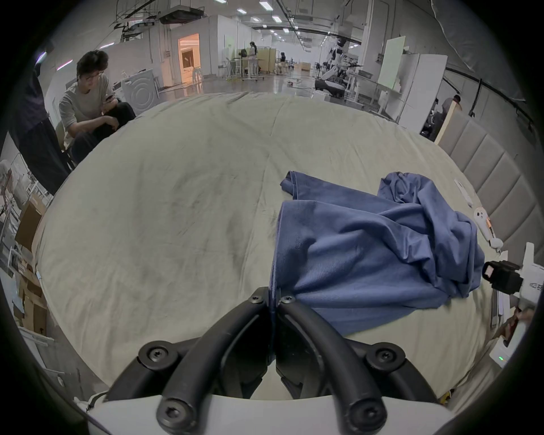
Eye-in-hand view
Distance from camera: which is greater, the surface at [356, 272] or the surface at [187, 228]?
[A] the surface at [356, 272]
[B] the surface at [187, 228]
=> B
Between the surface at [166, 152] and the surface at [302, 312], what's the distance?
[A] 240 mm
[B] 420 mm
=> B
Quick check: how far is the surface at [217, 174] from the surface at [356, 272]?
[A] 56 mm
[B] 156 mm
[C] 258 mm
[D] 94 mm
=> C
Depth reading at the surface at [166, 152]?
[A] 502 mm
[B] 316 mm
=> B
